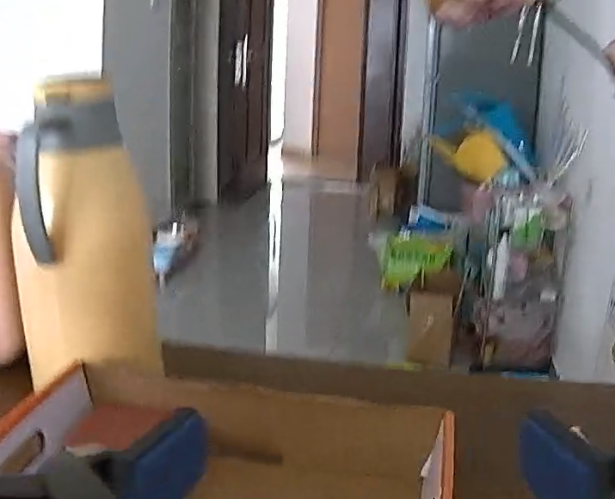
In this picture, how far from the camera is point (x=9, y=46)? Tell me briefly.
Point (x=9, y=46) sits about 2.76 meters away.
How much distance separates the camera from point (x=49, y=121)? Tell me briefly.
About 0.51 meters.
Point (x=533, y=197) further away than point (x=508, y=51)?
no
